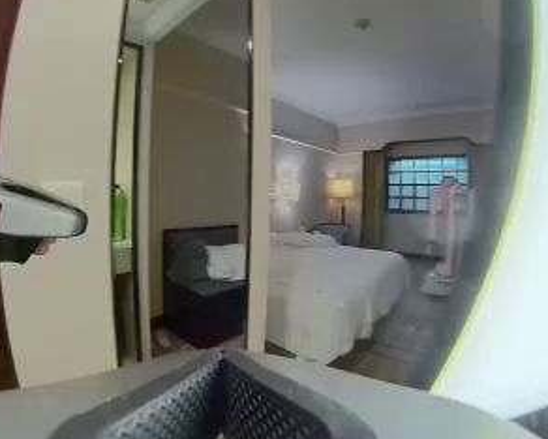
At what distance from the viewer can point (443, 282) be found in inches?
131.47

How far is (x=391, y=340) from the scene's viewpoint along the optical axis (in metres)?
2.36

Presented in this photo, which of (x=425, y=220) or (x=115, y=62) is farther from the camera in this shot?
(x=425, y=220)

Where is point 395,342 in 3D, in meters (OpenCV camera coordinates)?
(1.064, 1.057, 2.343)

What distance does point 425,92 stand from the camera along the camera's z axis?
3451 mm

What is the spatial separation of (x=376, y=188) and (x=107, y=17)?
424.4 cm

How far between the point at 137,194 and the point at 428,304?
333.0 cm

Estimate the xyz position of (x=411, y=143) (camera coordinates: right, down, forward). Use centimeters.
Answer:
(215.6, -114.4, 421.1)

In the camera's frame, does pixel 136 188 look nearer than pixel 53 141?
No

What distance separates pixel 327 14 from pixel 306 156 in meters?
2.14

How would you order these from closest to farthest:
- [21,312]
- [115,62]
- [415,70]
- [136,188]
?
[21,312] < [115,62] < [136,188] < [415,70]

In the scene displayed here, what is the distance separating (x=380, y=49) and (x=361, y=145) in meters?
2.00

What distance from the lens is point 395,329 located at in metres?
2.55

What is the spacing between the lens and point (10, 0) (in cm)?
35.3

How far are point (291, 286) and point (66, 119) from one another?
185.0 cm

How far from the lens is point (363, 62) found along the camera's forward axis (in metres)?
2.91

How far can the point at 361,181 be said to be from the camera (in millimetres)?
4371

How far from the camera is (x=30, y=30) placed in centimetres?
40.1

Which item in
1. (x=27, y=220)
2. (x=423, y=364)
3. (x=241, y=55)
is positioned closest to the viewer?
(x=27, y=220)

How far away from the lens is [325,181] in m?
4.40

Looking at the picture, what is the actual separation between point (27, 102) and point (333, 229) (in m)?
4.20

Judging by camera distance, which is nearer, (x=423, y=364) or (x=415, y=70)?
(x=423, y=364)

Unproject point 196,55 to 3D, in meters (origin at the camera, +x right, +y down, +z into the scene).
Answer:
(-0.234, -0.522, 0.794)
